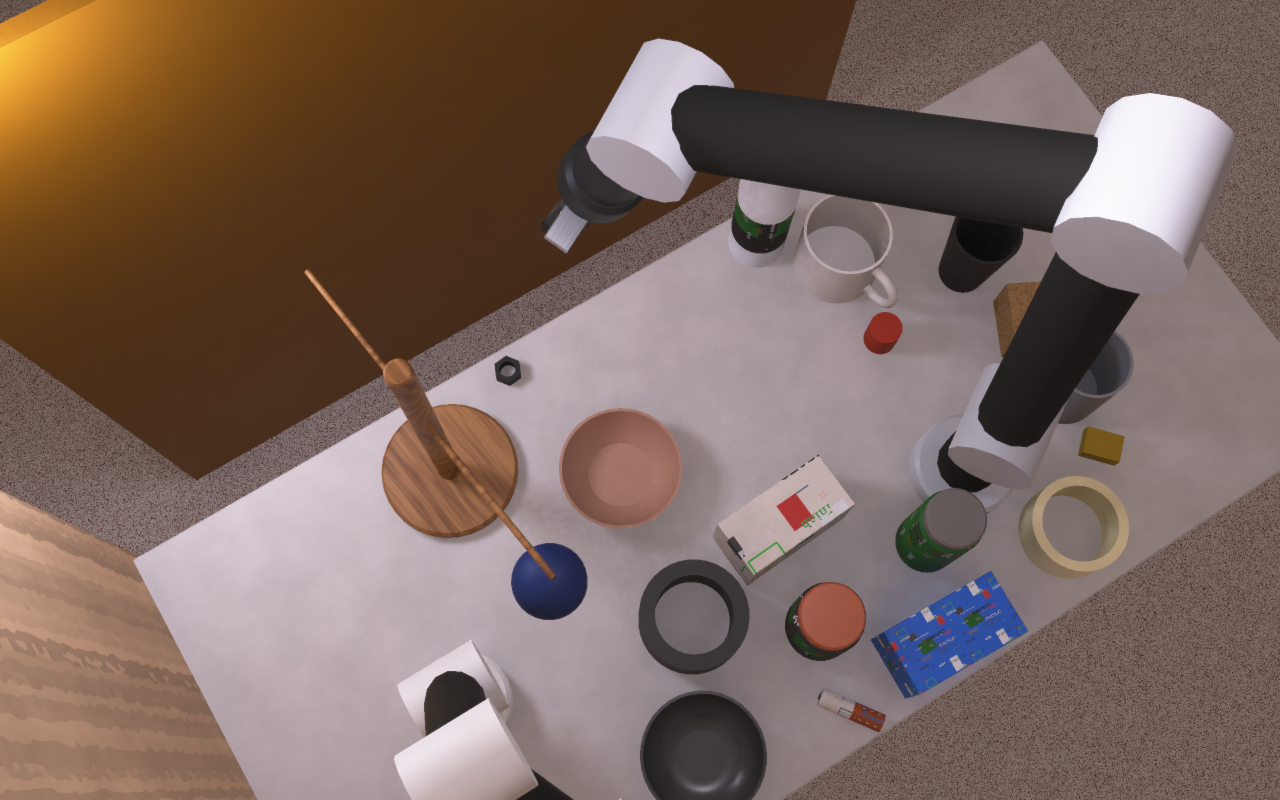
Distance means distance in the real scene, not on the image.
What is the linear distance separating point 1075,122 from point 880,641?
0.631 meters

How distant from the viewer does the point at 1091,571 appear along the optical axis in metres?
1.306

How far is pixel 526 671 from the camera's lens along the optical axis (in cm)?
131.5

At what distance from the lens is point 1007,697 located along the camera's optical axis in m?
2.012

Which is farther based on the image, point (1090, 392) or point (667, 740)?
point (1090, 392)

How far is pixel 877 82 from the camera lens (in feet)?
7.527

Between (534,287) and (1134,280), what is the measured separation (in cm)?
146.7

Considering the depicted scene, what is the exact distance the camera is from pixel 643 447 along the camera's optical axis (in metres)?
1.373

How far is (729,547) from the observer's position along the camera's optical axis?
4.269 ft

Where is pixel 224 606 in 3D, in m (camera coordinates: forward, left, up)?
(1.327, 0.413, -0.205)

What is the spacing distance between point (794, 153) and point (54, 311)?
919mm

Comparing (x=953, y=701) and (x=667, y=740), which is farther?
(x=953, y=701)

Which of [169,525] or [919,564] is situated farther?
[169,525]

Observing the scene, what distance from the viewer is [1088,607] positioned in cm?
205.1

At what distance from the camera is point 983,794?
6.471ft

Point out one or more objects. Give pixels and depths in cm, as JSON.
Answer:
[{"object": "battery", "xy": [851, 710], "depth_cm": 129.2}]

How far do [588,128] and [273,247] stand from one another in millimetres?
451

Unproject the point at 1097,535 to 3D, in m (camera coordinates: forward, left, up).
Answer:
(1.361, -0.466, -0.138)
